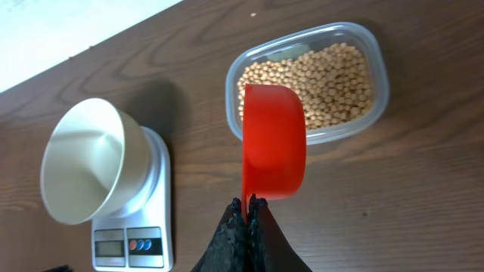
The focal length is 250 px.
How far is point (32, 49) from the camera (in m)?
0.549
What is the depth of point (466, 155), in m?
0.237
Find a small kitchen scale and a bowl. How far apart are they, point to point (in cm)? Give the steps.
Small kitchen scale: pixel (131, 233), depth: about 36.0 cm
Bowl: pixel (96, 154), depth: about 39.5 cm
Difference in the image plane: about 13.5 cm
Depth difference = 39.5 - 36.0 = 3.5 cm
Total distance = sqrt(difference in the image plane^2 + depth difference^2) = sqrt(13.5^2 + 3.5^2) = 13.9 cm
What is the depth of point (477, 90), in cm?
24.5
